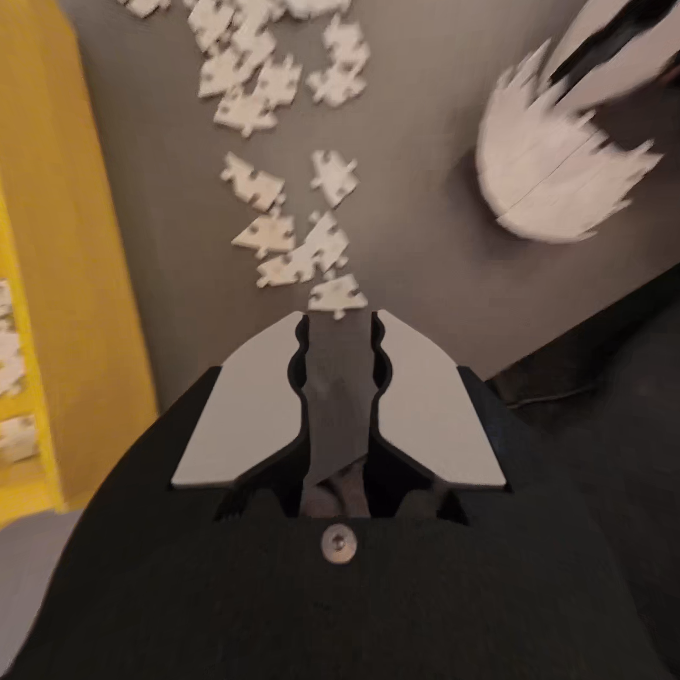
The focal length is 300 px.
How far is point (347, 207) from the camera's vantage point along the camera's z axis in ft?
0.71

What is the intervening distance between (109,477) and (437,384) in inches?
3.24

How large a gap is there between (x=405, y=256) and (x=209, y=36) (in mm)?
203

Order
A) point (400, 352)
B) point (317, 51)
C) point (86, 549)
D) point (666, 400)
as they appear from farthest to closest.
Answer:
point (317, 51), point (666, 400), point (400, 352), point (86, 549)

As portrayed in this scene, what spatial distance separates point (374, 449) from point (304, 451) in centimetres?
1.7

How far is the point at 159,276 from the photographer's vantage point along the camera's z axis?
19.6cm

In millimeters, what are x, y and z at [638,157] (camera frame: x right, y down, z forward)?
(225, -138, 220)

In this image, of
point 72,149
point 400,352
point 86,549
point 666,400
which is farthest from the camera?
point 666,400

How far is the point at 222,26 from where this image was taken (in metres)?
0.21

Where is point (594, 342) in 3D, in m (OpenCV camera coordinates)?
(0.204, 0.001, 0.235)

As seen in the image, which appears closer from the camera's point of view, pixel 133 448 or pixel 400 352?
pixel 133 448

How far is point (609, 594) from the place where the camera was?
0.153 feet

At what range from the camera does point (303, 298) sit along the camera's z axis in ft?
0.69

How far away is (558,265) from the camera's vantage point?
0.24 metres

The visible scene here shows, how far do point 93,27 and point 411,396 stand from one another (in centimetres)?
30.8

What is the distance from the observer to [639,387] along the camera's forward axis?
202 millimetres

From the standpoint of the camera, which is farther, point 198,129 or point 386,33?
point 386,33

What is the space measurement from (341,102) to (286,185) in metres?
0.08

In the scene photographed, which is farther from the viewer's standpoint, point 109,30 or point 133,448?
point 109,30

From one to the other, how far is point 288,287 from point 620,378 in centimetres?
24.5

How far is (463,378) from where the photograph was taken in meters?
0.09

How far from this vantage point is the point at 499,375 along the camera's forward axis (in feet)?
0.81

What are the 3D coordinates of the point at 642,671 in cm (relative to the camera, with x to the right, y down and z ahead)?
(4.1, 4.4, 4.0)
